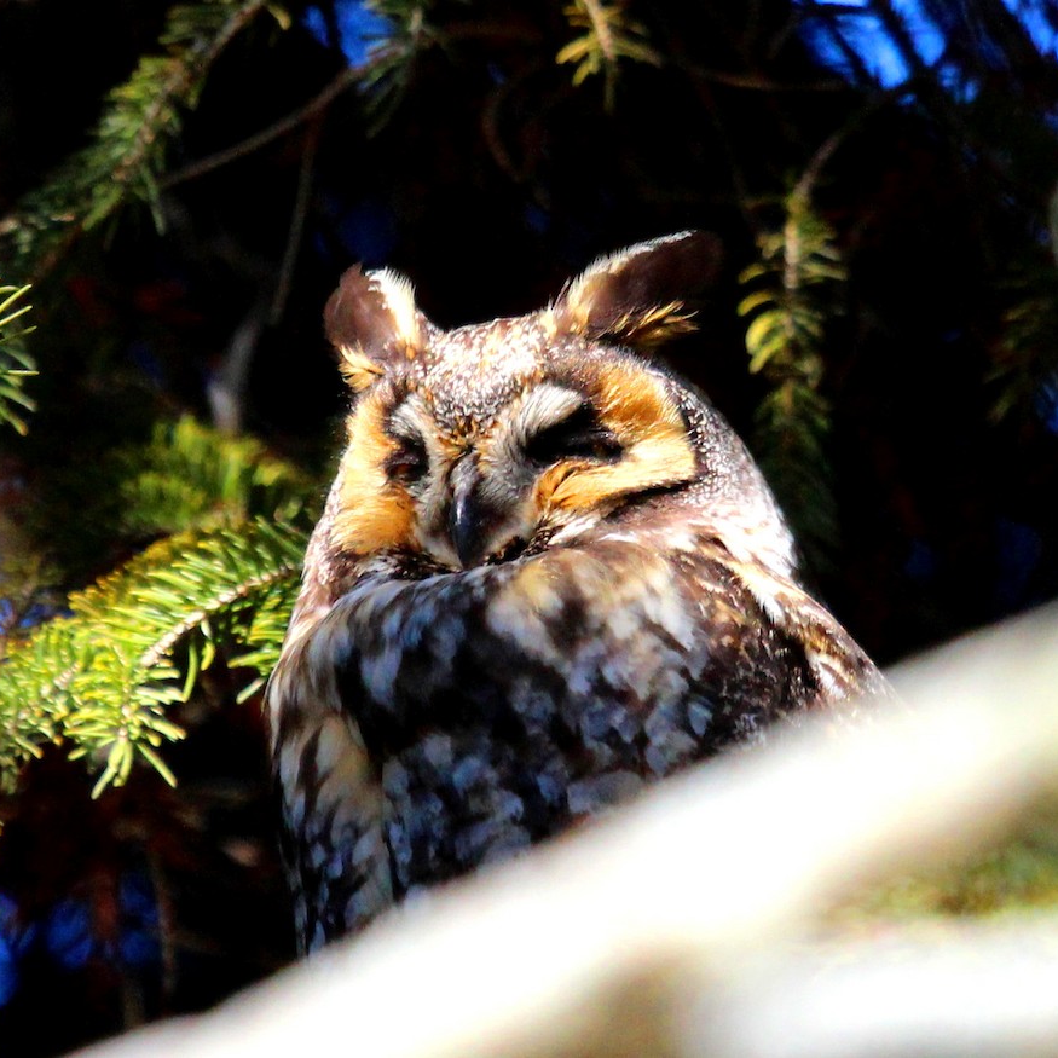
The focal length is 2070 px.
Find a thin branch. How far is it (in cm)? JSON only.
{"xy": [272, 129], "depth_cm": 65.0}
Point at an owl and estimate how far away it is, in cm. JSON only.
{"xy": [527, 587], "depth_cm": 53.4}
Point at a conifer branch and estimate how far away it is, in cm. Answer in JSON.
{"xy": [795, 362], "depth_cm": 60.4}
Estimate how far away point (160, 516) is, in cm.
58.4
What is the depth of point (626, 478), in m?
0.579
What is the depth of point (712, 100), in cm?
65.5
